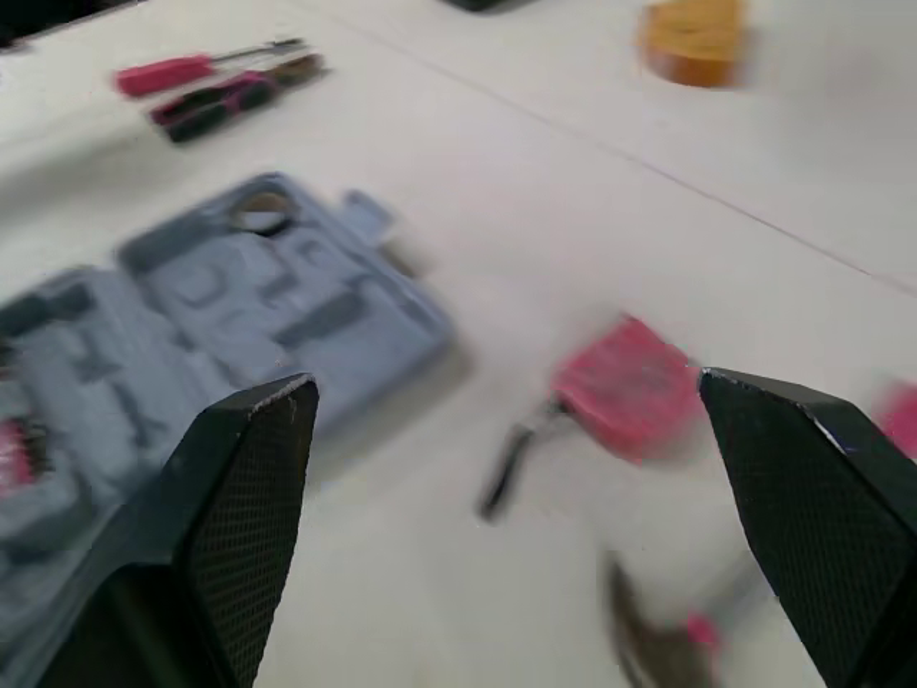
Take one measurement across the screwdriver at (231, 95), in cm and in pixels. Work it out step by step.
True size ~ 14.9 cm
Opposite edges: (163, 129), (316, 55)
Size in pixels = sqrt((316 - 163)**2 + (129 - 55)**2) = 170 px
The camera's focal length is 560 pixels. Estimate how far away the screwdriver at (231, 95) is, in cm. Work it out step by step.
Distance from the camera = focal length * true size / size in pixels = 560 * 14.9 / 170 = 49.1 cm
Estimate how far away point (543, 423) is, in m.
0.260
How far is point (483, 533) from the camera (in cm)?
23.1
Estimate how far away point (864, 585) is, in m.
0.062
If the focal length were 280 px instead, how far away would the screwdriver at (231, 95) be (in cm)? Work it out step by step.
Distance from the camera = focal length * true size / size in pixels = 280 * 14.9 / 170 = 24.5 cm
